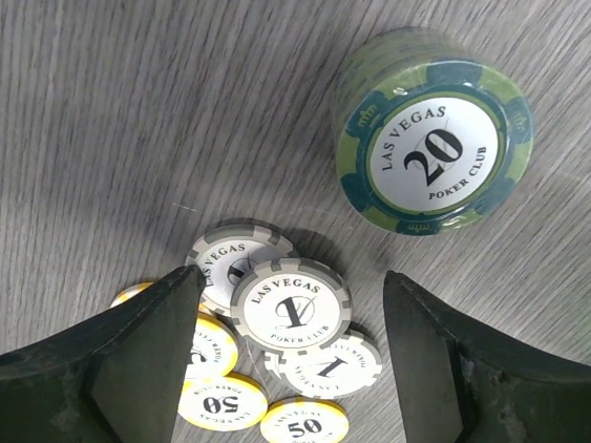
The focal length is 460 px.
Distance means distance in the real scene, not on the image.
The straight-line distance between pixel (x=217, y=67) and pixel (x=328, y=105) is 1.2 inches.
The distance between the lens and pixel (x=328, y=105) is 4.8 inches.
The image puts pixel (x=217, y=67) at a depth of 4.6 inches.
distance from pixel (x=361, y=67) to pixel (x=590, y=433) is roughly 3.1 inches
